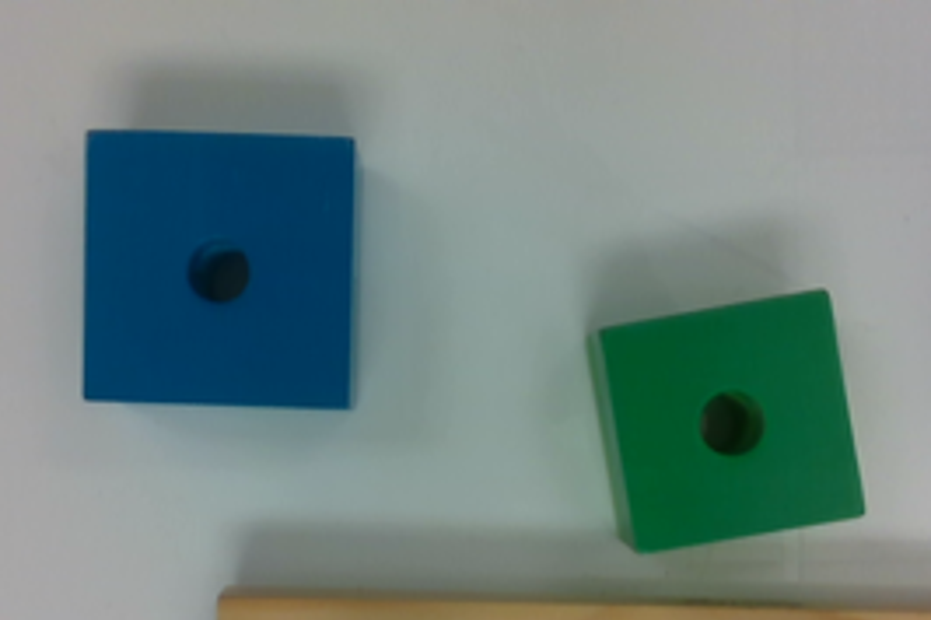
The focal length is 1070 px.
Query: What distance is the green block @ (722, 401) from the camera at? No need to be exact. Use a full sentence.
Result: The camera depth at the green block @ (722, 401) is 30 centimetres.
Query: Find the true width of the green block @ (722, 401). No need to be exact. Use a full sentence.
Result: Width-wise, the green block @ (722, 401) comes in at 6 centimetres.
